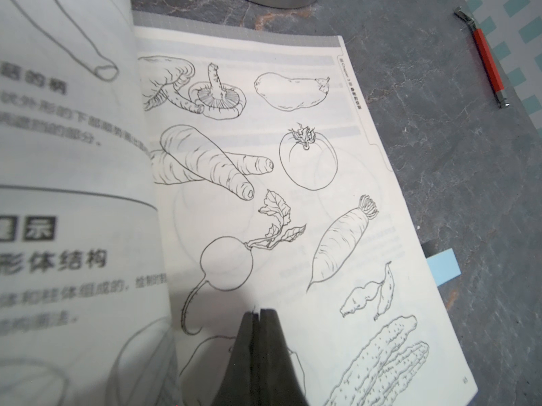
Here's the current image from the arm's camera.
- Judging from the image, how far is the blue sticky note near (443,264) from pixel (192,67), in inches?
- About 8.7 inches apart.
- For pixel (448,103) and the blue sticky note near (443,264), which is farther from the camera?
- That's pixel (448,103).
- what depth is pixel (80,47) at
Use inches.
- Pixel (80,47) sits about 2.7 inches away.
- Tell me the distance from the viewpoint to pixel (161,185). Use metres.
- 0.104 metres.
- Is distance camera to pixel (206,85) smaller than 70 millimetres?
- no
